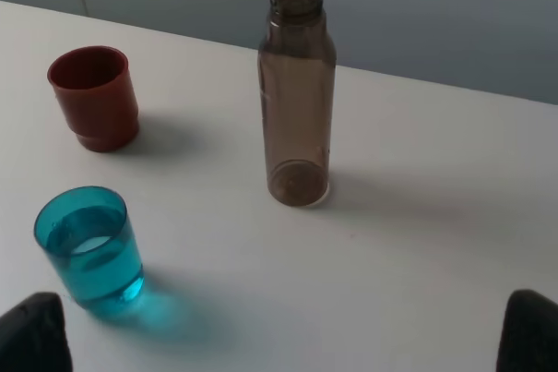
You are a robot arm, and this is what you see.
As seen in the picture, which way should the gripper move horizontally to close the gap between itself and the teal cup?
a. left b. right
a
Are the fingers to the right of the bottle?
a. Yes b. No
b
Looking at the picture, is the bottle down or up from the teal cup? Just say which.
a. down b. up
b
